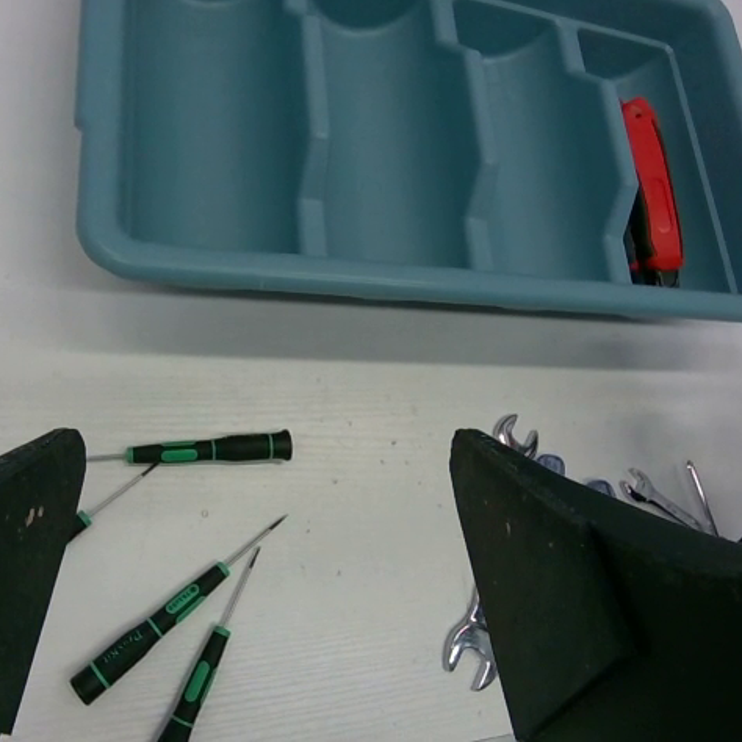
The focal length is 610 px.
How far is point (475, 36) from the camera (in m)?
0.50
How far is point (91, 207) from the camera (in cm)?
29.2
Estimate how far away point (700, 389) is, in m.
0.51
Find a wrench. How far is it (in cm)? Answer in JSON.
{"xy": [470, 633], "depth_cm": 38.9}
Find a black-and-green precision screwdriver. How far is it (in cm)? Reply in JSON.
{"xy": [130, 648], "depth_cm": 31.9}
